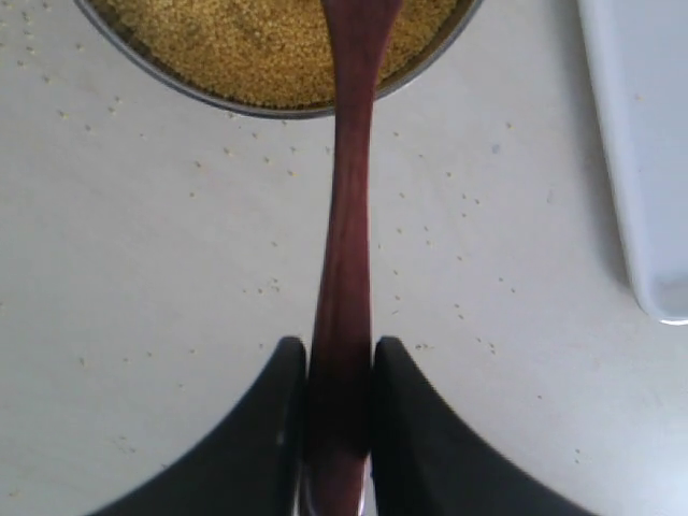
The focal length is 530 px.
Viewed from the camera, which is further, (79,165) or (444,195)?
(444,195)

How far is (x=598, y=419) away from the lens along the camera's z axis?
1.000 feet

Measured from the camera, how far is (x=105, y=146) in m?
0.222

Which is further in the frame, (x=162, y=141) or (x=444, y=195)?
(x=444, y=195)

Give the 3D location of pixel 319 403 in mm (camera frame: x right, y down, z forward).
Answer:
(-4, 32, 101)

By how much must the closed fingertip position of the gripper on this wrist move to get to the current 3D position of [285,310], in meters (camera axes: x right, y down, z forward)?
(-0.027, 0.004, 0.135)

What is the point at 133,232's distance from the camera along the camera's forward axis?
0.234 metres

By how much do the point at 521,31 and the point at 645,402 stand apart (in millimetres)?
220

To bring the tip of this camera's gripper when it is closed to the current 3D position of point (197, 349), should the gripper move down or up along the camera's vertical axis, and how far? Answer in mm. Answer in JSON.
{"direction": "down", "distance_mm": 23}

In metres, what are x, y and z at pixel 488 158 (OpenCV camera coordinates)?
(0.069, -0.036, 0.251)

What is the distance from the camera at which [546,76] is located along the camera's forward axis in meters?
0.244

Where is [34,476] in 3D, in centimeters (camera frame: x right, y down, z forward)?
(-14.9, 11.7, 25.9)

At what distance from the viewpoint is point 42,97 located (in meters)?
0.213

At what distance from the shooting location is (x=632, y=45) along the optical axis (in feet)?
0.804

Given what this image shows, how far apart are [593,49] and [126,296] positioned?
23.6 centimetres

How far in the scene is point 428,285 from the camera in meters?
0.264

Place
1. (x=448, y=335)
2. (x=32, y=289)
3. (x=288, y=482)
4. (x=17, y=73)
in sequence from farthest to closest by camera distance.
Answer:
1. (x=448, y=335)
2. (x=32, y=289)
3. (x=17, y=73)
4. (x=288, y=482)

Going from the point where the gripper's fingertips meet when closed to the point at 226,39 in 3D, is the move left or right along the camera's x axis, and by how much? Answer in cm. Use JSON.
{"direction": "left", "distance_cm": 3.6}

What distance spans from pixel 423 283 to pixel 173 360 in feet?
0.413

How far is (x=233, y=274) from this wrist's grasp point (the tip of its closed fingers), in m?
0.136

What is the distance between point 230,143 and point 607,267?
0.201 m

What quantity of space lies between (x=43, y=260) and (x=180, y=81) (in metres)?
0.121

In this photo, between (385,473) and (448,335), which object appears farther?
(448,335)

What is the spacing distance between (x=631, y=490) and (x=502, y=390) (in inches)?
4.69

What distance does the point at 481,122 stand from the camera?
245 mm

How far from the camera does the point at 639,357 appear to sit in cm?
29.8

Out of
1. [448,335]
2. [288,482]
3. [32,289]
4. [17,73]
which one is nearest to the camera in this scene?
[288,482]
